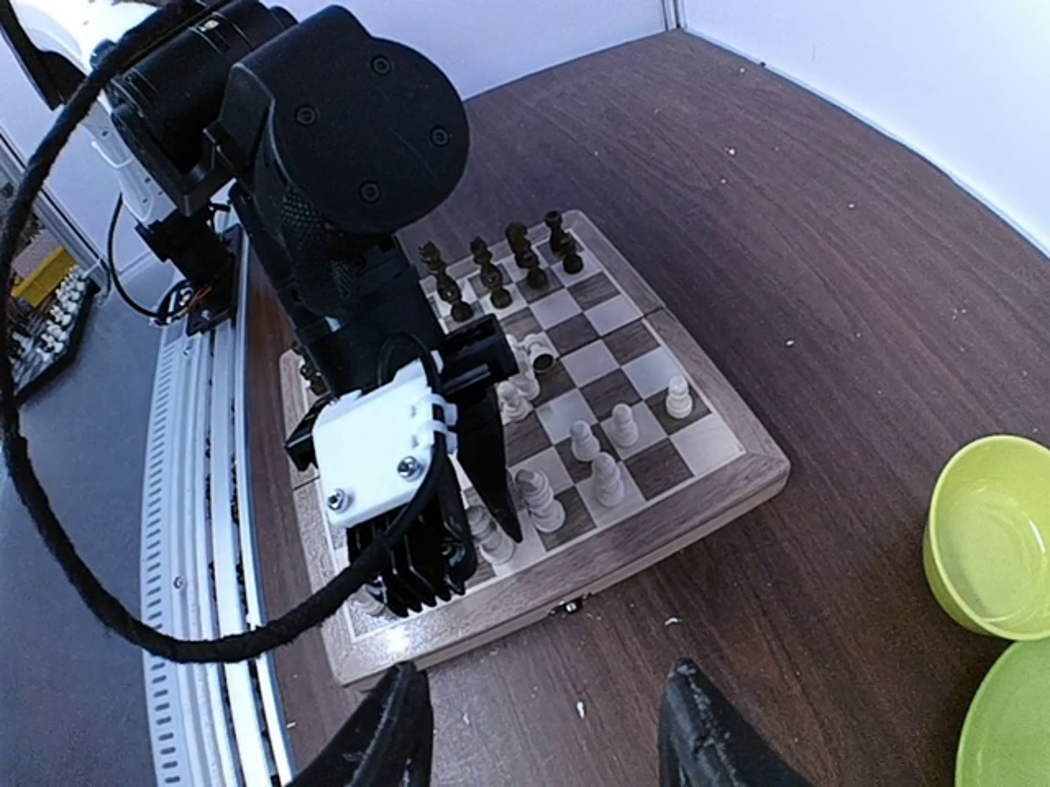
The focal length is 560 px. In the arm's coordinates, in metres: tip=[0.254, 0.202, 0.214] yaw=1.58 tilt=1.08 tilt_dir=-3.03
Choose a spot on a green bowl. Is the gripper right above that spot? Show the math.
Green bowl: at (986, 558)
Spot straight below the gripper: (622, 729)
Offset right in the image ≈ 0.220 m
Offset up in the image ≈ 0.052 m
Image right, in the arm's axes = (cos(yaw), sin(yaw)) = (cos(1.58), sin(1.58)) = (-0.009, 1.000)
Image up, in the arm's axes = (-sin(yaw), cos(yaw)) = (-1.000, -0.009)
Move = offset right · image right + offset up · image up = 0.220 · (-0.009, 1.000) + 0.052 · (-1.000, -0.009) = (-0.054, 0.220) m
Target = tip + move = (0.254, 0.202) + (-0.054, 0.220) = (0.200, 0.422) m
Distance to move = √((-0.054)² + 0.220²) = 0.227 m
Lined up (within 0.02 m)? 0.227 ≥ 0.02, so no
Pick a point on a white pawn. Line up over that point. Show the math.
White pawn: at (680, 402)
Spot straight below the gripper: (622, 729)
Offset right in the image ≈ 0.051 m
Offset up in the image ≈ 0.174 m
Image right, in the arm's axes = (cos(yaw), sin(yaw)) = (cos(1.58), sin(1.58)) = (-0.009, 1.000)
Image up, in the arm's axes = (-sin(yaw), cos(yaw)) = (-1.000, -0.009)
Move = offset right · image right + offset up · image up = 0.051 · (-0.009, 1.000) + 0.174 · (-1.000, -0.009) = (-0.174, 0.049) m
Target = tip + move = (0.254, 0.202) + (-0.174, 0.049) = (0.080, 0.251) m
Distance to move = √((-0.174)² + 0.049²) = 0.181 m
Lined up before moving (within 0.02 m)? 0.181 ≥ 0.02, so no
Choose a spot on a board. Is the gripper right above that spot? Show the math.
Board: at (694, 471)
Spot straight below the gripper: (622, 729)
Offset right in the image ≈ 0.053 m
Offset up in the image ≈ 0.135 m
Image right, in the arm's axes = (cos(yaw), sin(yaw)) = (cos(1.58), sin(1.58)) = (-0.009, 1.000)
Image up, in the arm's axes = (-sin(yaw), cos(yaw)) = (-1.000, -0.009)
Move = offset right · image right + offset up · image up = 0.053 · (-0.009, 1.000) + 0.135 · (-1.000, -0.009) = (-0.135, 0.052) m
Target = tip + move = (0.254, 0.202) + (-0.135, 0.052) = (0.119, 0.254) m
Distance to move = √((-0.135)² + 0.052²) = 0.145 m
Lined up (within 0.02 m)? 0.145 ≥ 0.02, so no
